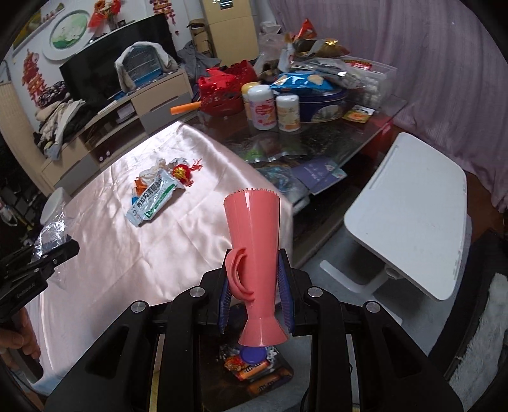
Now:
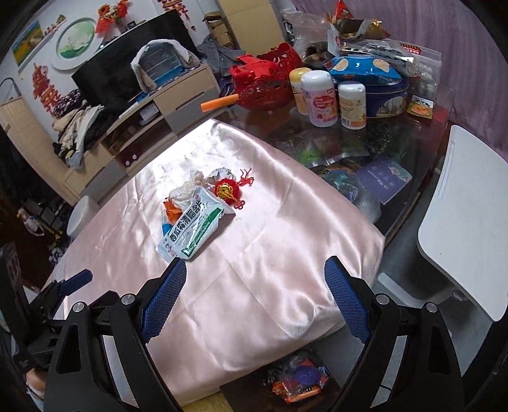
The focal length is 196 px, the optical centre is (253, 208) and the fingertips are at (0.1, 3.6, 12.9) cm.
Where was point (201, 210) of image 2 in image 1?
[161, 185]
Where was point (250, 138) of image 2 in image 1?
[204, 137]
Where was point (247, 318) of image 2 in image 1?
[185, 258]
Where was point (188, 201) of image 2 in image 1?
[152, 179]
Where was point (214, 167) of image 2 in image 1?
[174, 157]
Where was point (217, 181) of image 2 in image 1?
[174, 166]
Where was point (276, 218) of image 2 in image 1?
[213, 191]
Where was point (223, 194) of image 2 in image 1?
[178, 175]
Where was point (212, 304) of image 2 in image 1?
[162, 250]
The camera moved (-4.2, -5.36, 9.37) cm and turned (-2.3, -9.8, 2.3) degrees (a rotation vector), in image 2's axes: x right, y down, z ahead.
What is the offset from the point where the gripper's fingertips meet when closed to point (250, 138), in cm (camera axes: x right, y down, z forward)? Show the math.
In image 1: (204, 137)
Lens distortion: too large to triangulate
Depth ≈ 33.9 cm
Right of the camera ≈ -0.6 cm
Down from the camera ≈ -12.8 cm
From the fingertips = (right, down, depth) − fingertips = (-0.6, -12.8, 33.9) − (0.1, 3.6, 12.9) = (-0.7, -16.4, 21.0) cm
Between the fingers? no
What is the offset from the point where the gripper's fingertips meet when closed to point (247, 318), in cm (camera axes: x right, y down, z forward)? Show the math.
In image 1: (185, 258)
Lens distortion: too large to triangulate
Depth ≈ 18.3 cm
Right of the camera ≈ -0.7 cm
Down from the camera ≈ 11.7 cm
From the fingertips = (right, down, depth) − fingertips = (-0.7, 11.7, 18.3) − (0.1, 3.6, 12.9) = (-0.8, 8.1, 5.4) cm
Between the fingers? no
